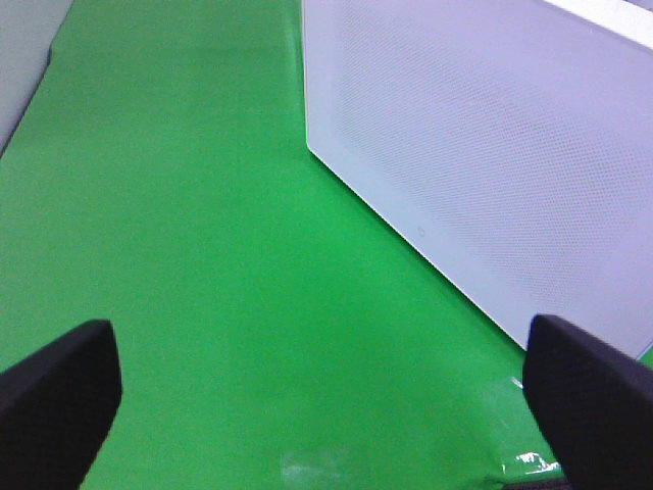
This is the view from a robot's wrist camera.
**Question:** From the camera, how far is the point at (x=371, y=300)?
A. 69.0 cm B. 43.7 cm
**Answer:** B

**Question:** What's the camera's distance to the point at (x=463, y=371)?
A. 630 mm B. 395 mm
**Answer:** B

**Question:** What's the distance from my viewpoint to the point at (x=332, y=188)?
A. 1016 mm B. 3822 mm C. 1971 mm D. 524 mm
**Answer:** D

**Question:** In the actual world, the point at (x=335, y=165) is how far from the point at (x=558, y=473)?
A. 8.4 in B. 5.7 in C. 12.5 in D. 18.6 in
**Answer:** C

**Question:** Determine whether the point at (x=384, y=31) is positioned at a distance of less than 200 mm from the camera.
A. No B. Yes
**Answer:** A

